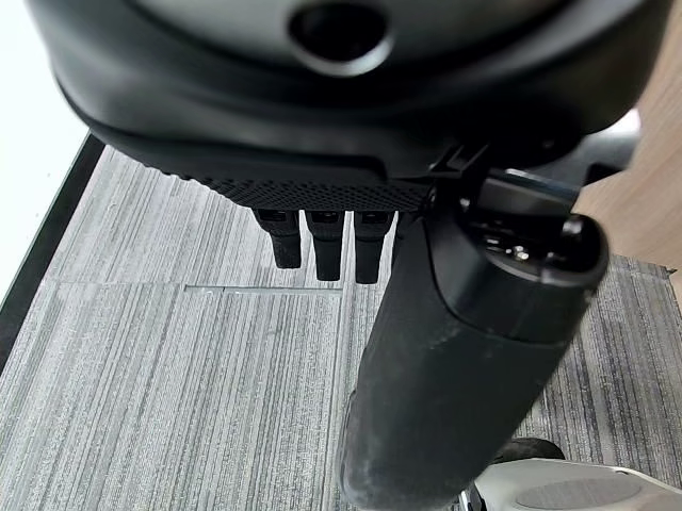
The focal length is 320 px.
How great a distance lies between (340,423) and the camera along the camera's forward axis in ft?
1.574

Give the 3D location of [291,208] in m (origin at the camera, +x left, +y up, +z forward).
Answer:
(0.018, 0.017, 0.089)

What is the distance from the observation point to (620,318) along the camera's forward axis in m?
0.498

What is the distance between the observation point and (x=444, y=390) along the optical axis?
6.4 centimetres

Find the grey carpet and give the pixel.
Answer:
(159, 351)

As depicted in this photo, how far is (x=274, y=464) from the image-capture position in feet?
1.524

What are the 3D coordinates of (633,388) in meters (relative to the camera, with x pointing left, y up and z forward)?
(-0.393, -0.170, 0.455)

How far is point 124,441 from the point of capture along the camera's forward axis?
0.498 meters

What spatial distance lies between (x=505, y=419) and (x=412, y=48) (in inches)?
2.71

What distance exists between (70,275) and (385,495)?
2.628 feet

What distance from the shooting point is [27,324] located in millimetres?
600

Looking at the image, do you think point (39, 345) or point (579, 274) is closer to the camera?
point (579, 274)

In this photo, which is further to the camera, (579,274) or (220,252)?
(220,252)

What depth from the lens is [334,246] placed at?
167 millimetres

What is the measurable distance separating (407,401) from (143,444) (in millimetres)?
593

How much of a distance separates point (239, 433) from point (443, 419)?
511 mm

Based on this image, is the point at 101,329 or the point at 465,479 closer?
the point at 465,479

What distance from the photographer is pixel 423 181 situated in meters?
0.067
